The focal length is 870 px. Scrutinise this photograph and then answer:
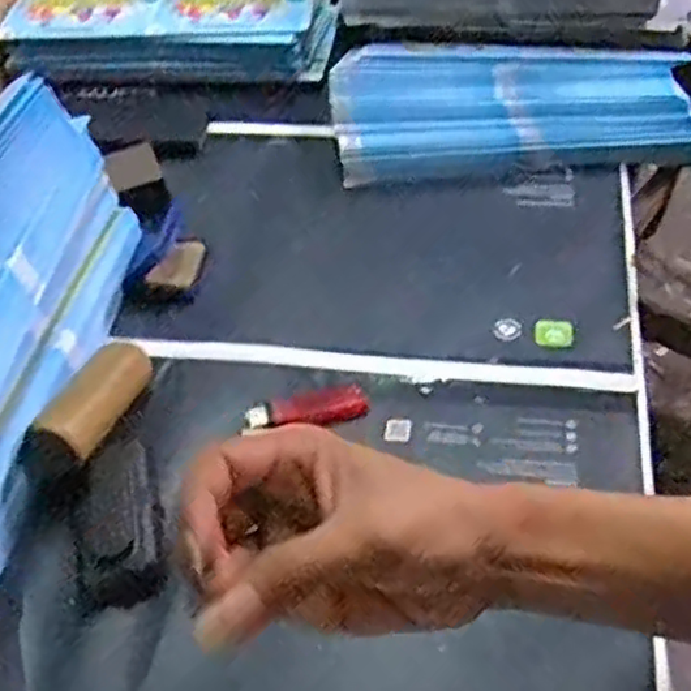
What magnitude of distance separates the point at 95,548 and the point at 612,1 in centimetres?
68.1

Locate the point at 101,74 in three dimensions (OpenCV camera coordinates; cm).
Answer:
(-25.4, -28.2, 89.9)

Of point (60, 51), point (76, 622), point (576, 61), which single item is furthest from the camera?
point (60, 51)

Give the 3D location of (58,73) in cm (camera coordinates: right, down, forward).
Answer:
(-30.1, -28.5, 90.4)

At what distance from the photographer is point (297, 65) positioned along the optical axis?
85.6cm

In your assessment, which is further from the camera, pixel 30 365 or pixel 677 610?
pixel 30 365

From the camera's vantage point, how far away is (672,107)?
737 mm

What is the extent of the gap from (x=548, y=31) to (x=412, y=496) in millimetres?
689

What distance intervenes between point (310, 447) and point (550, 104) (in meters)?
0.537

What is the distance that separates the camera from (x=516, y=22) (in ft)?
2.835

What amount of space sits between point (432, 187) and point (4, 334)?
0.389 metres

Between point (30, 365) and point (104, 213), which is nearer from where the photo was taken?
point (30, 365)

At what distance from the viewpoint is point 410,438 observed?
1.886ft

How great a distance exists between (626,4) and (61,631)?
730 mm

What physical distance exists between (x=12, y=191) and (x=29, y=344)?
99 millimetres

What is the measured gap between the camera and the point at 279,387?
612mm

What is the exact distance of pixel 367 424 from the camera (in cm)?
58.8

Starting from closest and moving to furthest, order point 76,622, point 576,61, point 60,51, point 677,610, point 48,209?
1. point 677,610
2. point 76,622
3. point 48,209
4. point 576,61
5. point 60,51

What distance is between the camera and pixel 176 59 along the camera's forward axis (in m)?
0.882

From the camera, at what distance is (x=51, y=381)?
57.4 cm

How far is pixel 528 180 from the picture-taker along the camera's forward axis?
0.738 m

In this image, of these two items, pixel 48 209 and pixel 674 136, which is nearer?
pixel 48 209

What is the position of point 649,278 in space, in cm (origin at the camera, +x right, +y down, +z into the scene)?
(61.1, -13.6, 174.0)
